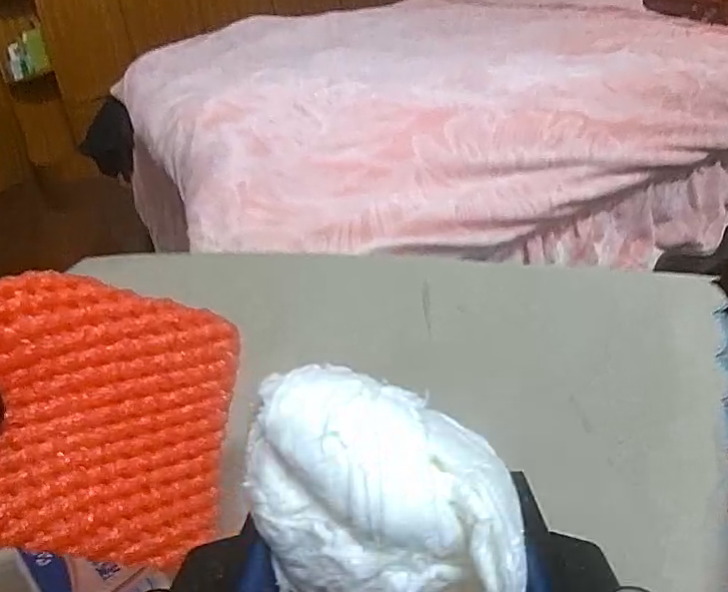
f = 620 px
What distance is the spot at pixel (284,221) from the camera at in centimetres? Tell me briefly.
Estimated at 61.1 centimeters.
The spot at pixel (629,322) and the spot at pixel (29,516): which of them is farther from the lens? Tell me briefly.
The spot at pixel (629,322) is further away.
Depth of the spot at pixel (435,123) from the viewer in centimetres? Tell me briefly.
Depth: 70.8 centimeters.
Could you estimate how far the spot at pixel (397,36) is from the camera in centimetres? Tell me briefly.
The spot at pixel (397,36) sits about 136.8 centimeters away.
